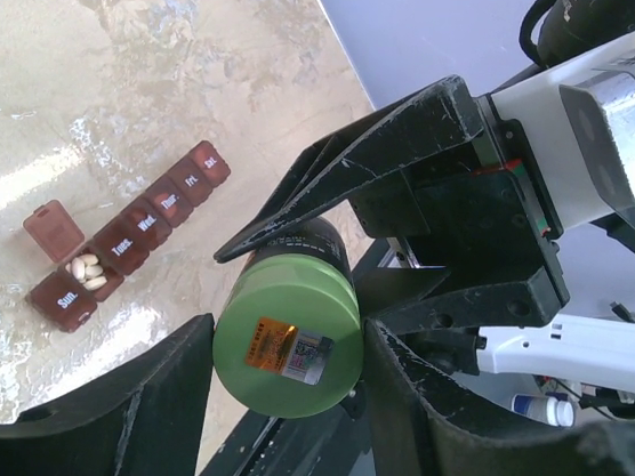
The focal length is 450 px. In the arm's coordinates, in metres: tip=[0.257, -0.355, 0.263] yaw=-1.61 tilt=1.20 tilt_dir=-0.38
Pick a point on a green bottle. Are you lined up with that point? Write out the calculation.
Green bottle: at (288, 339)
Where the gripper would land if lowered vertically: (287, 324)
Error right in the picture ≈ -0.004 m
Error up in the picture ≈ -0.005 m
Picture right, in the arm's axes = (cos(yaw), sin(yaw)) = (cos(-1.61), sin(-1.61)) = (-0.039, -0.999)
Picture up, in the arm's axes = (-sin(yaw), cos(yaw)) = (0.999, -0.039)
Move = error right · picture right + error up · picture up = -0.004 · (-0.039, -0.999) + (-0.005) · (0.999, -0.039) = (-0.005, 0.004) m
Goal = tip + move = (0.257, -0.355) + (-0.005, 0.004) = (0.252, -0.351) m
Length of the move = √((-0.005)² + 0.004²) = 0.006 m
Lined up (within 0.02 m)? 0.006 < 0.02, so yes
